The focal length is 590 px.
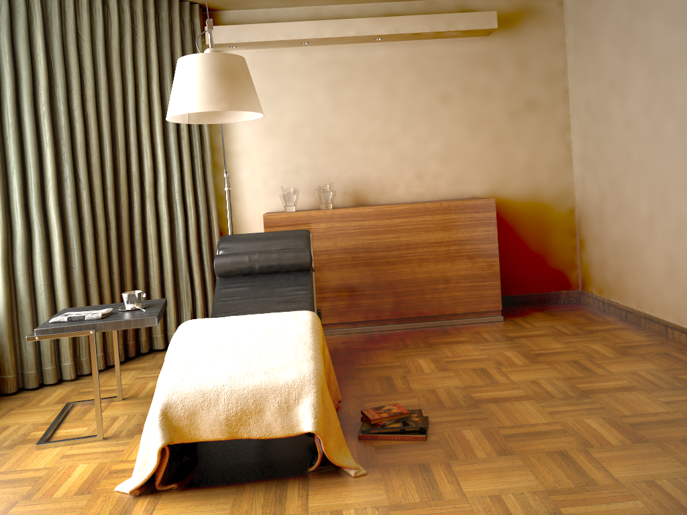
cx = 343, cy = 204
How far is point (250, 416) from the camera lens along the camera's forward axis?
209 centimetres

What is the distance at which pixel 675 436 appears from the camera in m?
2.28

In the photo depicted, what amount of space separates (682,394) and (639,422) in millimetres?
420

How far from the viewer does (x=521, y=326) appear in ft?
13.5

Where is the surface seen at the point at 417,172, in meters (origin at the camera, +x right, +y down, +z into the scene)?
(0.59, -0.25, 4.68)

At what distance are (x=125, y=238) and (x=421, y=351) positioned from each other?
2.06m

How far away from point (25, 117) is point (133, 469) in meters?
2.15

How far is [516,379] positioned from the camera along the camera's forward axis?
3.05m

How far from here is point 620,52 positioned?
12.9ft

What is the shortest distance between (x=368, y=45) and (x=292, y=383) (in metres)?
3.16

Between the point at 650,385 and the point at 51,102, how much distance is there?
3631 mm

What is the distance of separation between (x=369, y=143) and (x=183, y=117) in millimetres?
2025

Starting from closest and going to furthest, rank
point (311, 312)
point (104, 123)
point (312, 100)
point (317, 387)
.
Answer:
point (317, 387)
point (311, 312)
point (104, 123)
point (312, 100)

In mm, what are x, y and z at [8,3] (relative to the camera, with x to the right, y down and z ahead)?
(-1901, -1142, 3361)

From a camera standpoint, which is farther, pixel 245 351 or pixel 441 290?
pixel 441 290

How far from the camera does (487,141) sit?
471 cm

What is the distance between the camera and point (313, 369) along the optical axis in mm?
2193

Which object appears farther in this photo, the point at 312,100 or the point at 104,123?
the point at 312,100

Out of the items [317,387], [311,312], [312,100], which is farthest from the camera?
[312,100]

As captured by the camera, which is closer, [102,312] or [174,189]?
[102,312]

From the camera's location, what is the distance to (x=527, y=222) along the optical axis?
4.74 m

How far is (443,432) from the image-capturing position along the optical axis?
2463mm

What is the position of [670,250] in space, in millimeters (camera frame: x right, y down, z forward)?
(1951, 276, 3535)
